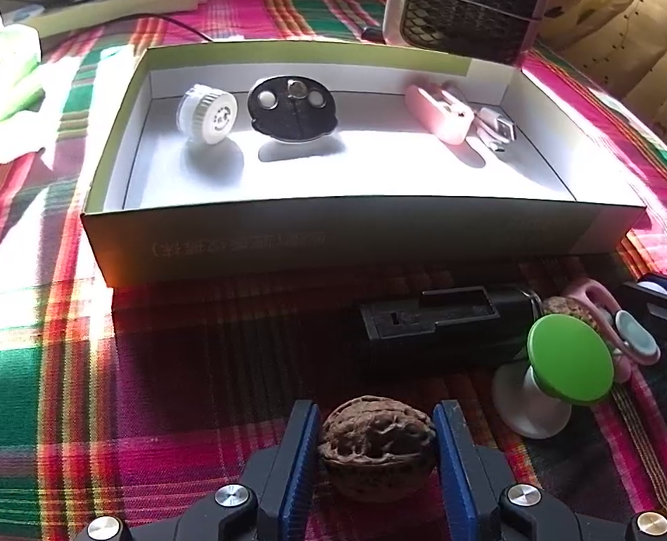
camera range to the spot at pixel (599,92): 0.389 metres
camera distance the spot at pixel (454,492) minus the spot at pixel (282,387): -0.054 metres
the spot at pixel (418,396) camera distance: 0.137 metres
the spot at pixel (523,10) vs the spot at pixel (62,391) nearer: the spot at pixel (62,391)
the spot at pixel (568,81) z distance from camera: 0.383 metres
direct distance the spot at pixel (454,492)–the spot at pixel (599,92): 0.480 metres
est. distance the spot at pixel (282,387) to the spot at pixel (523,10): 0.308 metres
